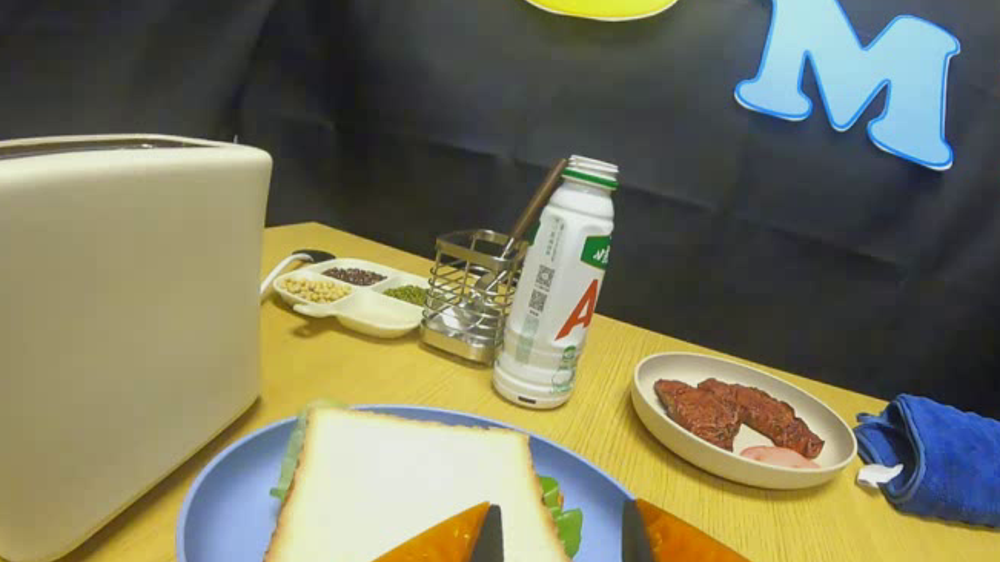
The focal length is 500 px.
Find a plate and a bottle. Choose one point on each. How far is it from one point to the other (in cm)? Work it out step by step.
Plate: pixel (670, 364), depth ≈ 47.7 cm
Bottle: pixel (561, 275), depth ≈ 33.7 cm
Offset in the image plane ≈ 13.5 cm
Depth offset = 47.7 − 33.7 = 14.0 cm
Straight-line distance = √(offset in the image plane² + depth offset²) = √(13.5² + 14.0²) = 19.4 cm
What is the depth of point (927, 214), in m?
0.594
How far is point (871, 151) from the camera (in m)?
0.589
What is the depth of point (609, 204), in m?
0.337
